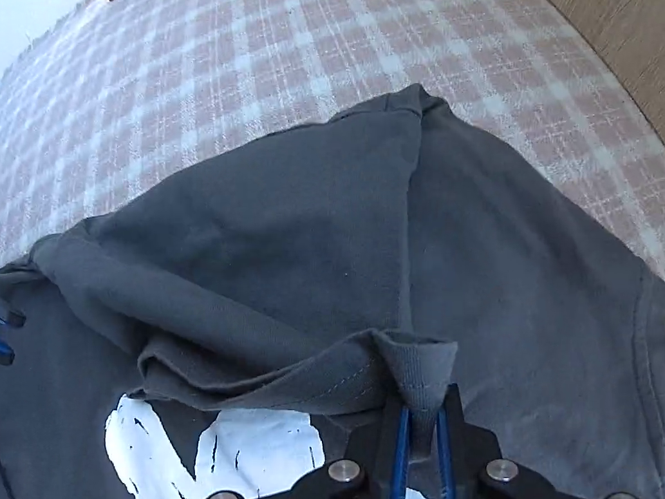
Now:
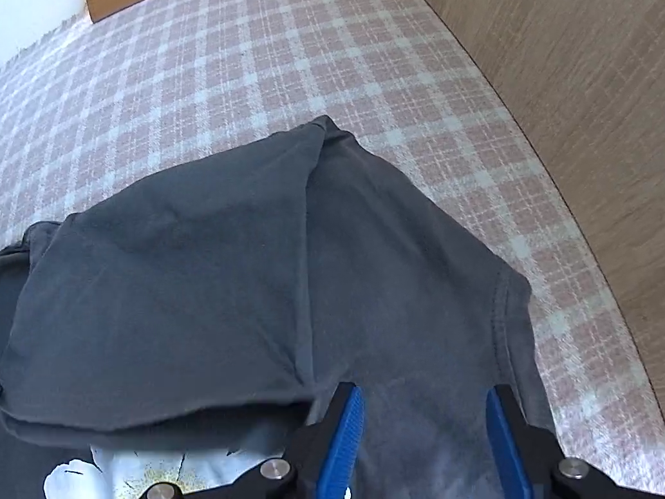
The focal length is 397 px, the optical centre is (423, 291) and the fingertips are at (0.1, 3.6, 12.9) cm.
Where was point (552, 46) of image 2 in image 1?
out of view
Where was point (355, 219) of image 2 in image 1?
[463, 209]
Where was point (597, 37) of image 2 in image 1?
out of view
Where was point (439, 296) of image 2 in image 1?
[573, 307]
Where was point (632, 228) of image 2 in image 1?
out of view
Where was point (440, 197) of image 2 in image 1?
[560, 180]
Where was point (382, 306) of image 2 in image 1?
[505, 320]
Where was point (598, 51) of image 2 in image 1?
out of view
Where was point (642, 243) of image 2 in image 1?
out of view
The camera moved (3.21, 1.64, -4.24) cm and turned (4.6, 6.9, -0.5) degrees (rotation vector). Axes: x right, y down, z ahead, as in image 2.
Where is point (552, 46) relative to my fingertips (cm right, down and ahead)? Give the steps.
In image 1: out of view, so can't triangulate
Depth: about 18.8 cm
Right of the camera: about 7.4 cm
Down from the camera: about -14.1 cm
Offset = (right, down, depth) - fingertips = (7.4, -14.1, 18.8) - (0.1, 3.6, 12.9) = (7.3, -17.7, 5.9) cm
Would the fingertips close on that exact spot? no
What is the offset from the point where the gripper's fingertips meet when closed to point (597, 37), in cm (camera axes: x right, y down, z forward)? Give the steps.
In image 1: out of view, so can't triangulate
Depth: about 15.9 cm
Right of the camera: about 9.0 cm
Down from the camera: about -13.1 cm
Offset = (right, down, depth) - fingertips = (9.0, -13.1, 15.9) - (0.1, 3.6, 12.9) = (8.9, -16.7, 3.0) cm
Would the fingertips close on that exact spot? no
